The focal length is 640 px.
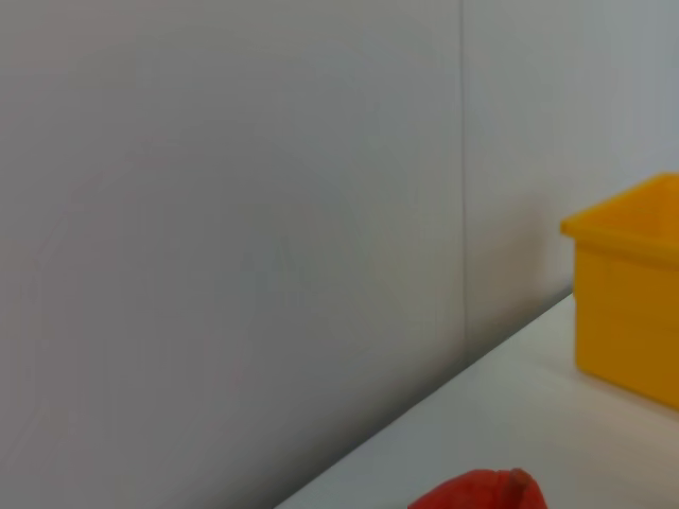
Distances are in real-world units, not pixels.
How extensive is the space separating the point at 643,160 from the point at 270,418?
0.492 m

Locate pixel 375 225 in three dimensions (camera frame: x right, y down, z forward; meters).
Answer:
(0.028, -0.021, 0.420)

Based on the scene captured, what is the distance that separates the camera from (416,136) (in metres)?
0.428

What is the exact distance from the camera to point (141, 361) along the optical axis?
329 millimetres

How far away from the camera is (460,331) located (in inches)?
20.27

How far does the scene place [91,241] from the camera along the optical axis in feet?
0.980

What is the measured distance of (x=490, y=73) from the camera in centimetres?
46.5

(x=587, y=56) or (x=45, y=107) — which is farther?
(x=587, y=56)

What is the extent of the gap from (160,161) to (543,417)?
0.979 feet

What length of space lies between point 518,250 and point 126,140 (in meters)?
0.351

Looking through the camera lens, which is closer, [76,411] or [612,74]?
[76,411]

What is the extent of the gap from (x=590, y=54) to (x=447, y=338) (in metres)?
0.271

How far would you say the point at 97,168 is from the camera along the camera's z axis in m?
0.294

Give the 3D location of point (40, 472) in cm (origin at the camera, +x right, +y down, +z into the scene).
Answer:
(-13.6, 10.1, 30.5)

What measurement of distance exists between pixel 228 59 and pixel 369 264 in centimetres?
16.2

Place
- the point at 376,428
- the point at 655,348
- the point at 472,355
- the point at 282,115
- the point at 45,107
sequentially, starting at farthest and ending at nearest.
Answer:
the point at 472,355 → the point at 376,428 → the point at 655,348 → the point at 282,115 → the point at 45,107

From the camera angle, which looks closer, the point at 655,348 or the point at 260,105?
the point at 260,105

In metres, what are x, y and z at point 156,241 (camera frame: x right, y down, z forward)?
(-0.087, -0.008, 0.320)

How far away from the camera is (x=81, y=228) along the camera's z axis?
0.295 m

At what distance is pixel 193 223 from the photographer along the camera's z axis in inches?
13.06

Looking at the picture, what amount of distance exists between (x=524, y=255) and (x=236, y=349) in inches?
11.40

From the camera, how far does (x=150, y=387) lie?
1.098ft

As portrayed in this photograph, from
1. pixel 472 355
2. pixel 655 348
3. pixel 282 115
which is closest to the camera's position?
pixel 282 115
